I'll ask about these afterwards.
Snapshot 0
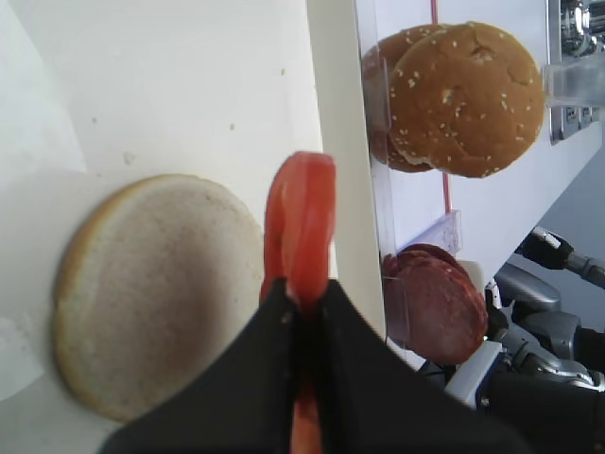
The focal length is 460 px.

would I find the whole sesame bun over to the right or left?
right
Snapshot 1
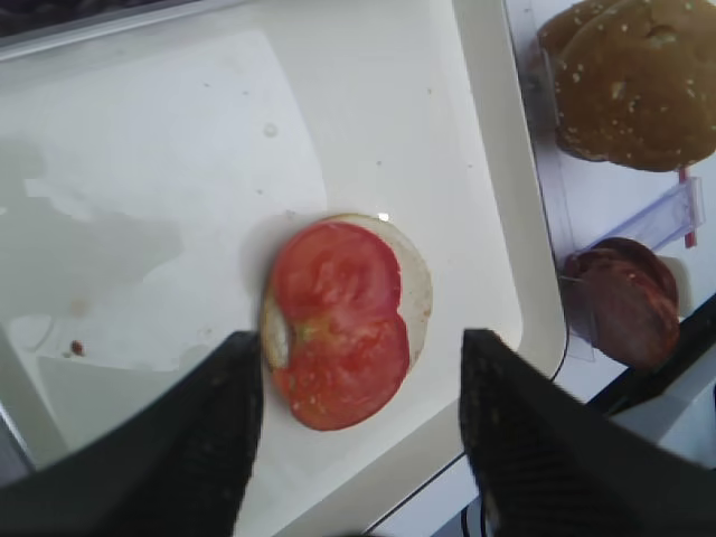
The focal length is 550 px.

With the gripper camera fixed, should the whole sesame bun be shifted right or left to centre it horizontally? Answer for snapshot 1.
left
